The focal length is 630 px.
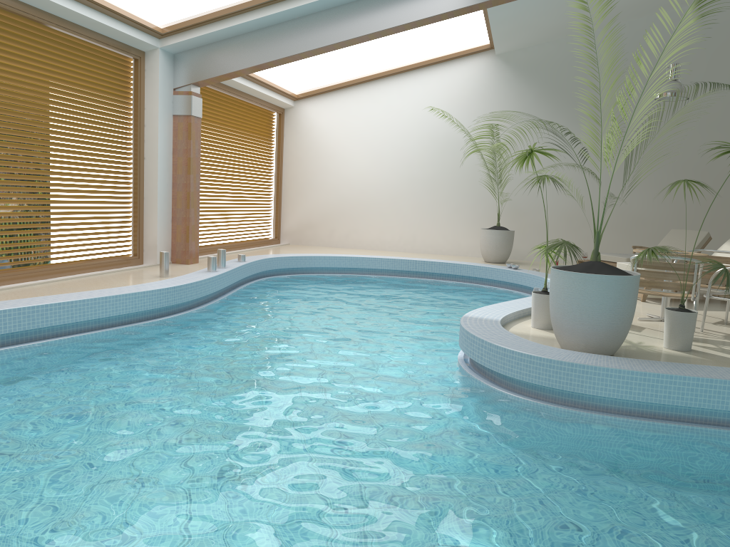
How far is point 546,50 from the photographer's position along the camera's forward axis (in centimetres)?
1258

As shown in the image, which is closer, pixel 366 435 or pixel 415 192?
pixel 366 435

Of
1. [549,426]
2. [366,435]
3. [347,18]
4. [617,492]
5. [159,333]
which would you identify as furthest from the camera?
[347,18]

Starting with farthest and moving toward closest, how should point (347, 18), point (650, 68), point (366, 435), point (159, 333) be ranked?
point (650, 68) → point (347, 18) → point (159, 333) → point (366, 435)

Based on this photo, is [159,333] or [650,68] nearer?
[159,333]

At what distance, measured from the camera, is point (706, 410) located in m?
4.17

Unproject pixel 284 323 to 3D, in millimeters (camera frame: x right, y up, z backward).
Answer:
(-862, -533, -6796)

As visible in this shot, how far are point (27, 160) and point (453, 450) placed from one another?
20.5ft

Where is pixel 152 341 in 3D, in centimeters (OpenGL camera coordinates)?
(-191, -61, -568)

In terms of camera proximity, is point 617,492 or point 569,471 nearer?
point 617,492

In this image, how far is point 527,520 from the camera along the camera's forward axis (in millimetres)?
2776

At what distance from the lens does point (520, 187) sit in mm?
12973

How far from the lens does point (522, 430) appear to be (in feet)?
12.7

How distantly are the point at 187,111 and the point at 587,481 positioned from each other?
785cm

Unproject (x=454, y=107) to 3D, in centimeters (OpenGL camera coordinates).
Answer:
(186, 344, -1313)

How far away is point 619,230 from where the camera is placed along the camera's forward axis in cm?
1260

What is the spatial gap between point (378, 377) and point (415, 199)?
29.5ft

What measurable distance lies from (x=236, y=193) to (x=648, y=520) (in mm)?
10819

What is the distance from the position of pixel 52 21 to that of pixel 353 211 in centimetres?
765

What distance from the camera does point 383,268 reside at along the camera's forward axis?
11331 millimetres

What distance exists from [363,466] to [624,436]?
1710 mm

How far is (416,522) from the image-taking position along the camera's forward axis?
2.71 metres

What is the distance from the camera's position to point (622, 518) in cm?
284
